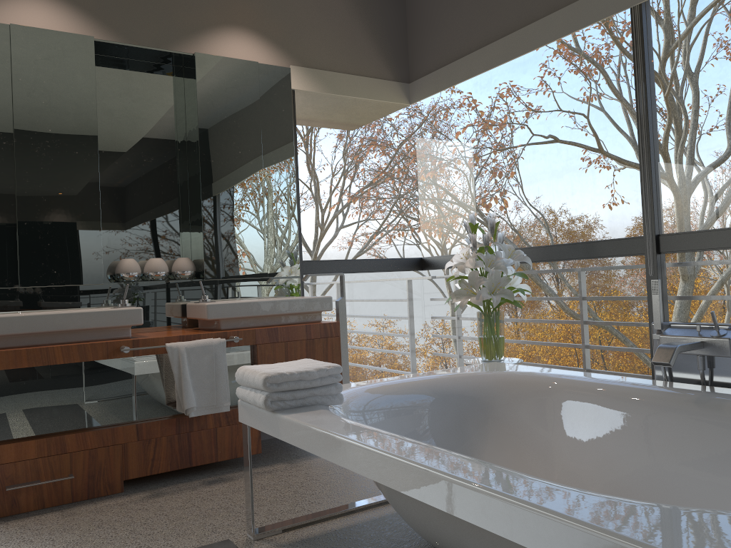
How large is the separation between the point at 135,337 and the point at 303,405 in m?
1.29

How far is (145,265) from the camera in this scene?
358 cm

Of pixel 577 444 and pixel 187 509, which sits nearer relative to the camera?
pixel 577 444

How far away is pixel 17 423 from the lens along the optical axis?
2774mm

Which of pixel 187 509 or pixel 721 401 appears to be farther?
pixel 187 509

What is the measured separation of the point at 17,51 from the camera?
3195mm

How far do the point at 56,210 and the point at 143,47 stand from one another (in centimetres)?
105

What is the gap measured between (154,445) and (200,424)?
0.24 meters

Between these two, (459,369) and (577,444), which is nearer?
(577,444)

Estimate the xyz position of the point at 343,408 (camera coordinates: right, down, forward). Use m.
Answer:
(-0.08, 0.52, 2.34)

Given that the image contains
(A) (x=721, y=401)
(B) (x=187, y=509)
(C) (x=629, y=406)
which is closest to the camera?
(A) (x=721, y=401)

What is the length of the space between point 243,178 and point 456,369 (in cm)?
178

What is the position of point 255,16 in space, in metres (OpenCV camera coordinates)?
(-0.68, -1.56, 3.93)

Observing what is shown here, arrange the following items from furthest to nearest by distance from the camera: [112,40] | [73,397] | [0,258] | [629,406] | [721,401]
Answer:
[112,40], [0,258], [73,397], [629,406], [721,401]

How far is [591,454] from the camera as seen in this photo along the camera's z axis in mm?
2316

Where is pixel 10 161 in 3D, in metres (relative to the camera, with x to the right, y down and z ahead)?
(-1.78, -0.53, 3.17)

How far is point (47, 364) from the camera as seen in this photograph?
280 centimetres

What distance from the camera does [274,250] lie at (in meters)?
3.92

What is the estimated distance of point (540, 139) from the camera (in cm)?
572

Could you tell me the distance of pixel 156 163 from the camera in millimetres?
3771

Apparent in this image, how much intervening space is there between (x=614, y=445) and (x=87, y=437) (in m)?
2.24

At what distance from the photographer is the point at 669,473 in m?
2.06

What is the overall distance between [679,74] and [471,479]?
4323 millimetres
